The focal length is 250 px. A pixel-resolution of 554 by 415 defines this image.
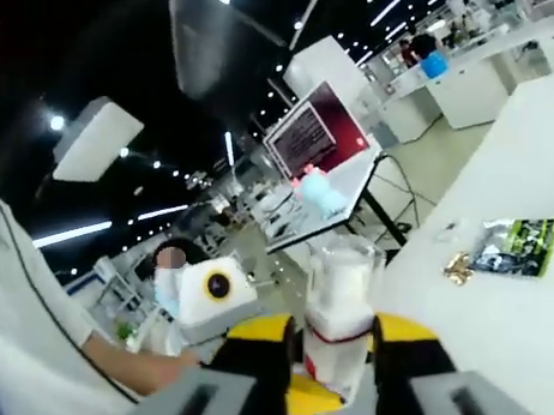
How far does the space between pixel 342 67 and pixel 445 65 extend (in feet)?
7.713

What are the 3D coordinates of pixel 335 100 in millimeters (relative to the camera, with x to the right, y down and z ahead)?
(143, -282, 603)

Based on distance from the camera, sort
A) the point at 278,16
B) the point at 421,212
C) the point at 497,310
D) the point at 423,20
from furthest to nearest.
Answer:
1. the point at 423,20
2. the point at 278,16
3. the point at 421,212
4. the point at 497,310

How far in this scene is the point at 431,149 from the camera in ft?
8.748

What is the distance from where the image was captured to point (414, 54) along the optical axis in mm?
3402

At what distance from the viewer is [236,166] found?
16.867 ft

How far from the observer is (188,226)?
536.8 cm

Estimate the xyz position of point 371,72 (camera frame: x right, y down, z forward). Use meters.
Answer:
(1.876, -2.902, 4.519)

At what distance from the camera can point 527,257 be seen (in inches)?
8.87

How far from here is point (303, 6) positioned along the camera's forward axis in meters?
2.884

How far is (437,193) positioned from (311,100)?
1770 millimetres

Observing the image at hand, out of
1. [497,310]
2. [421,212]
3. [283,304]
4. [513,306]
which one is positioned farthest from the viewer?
[283,304]

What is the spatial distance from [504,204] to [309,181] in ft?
1.325

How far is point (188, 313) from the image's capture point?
184mm

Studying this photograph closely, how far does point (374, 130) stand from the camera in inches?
160.04

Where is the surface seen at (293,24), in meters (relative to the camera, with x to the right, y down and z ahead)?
(0.098, -2.939, 3.282)

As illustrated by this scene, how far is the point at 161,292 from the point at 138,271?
5.023 meters

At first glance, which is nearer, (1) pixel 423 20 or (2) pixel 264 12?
(2) pixel 264 12

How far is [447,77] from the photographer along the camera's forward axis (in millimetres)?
2025

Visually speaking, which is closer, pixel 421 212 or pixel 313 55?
pixel 421 212

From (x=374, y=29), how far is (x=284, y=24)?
252.0 centimetres

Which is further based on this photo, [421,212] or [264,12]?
[264,12]

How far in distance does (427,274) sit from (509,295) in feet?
0.596
